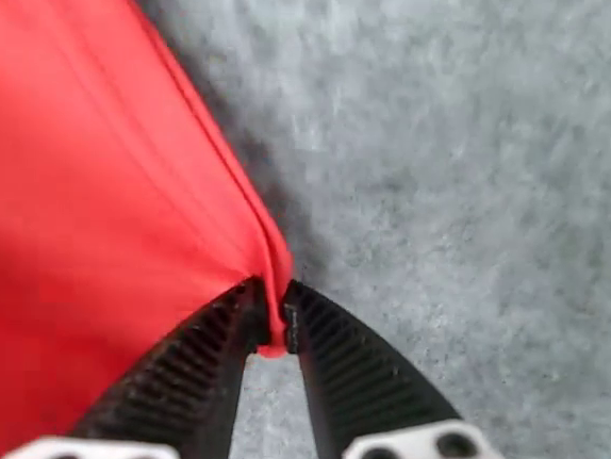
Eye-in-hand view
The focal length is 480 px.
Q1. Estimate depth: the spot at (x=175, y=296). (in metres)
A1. 0.120 metres

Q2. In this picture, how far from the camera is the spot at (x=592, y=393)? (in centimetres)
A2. 14.6 centimetres

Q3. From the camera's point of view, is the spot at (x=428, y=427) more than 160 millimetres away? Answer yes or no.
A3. no

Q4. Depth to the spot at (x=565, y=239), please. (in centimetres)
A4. 12.7 centimetres

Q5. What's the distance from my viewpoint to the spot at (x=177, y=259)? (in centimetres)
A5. 11.6 centimetres

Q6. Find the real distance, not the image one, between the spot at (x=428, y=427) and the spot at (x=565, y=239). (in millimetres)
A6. 75 millimetres

